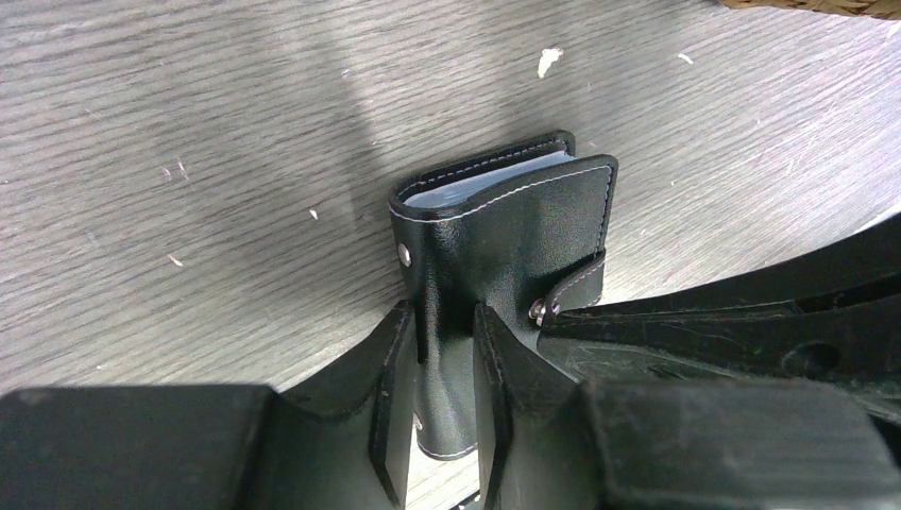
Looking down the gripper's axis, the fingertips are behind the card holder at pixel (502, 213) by 11 mm.
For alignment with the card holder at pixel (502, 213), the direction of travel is right.
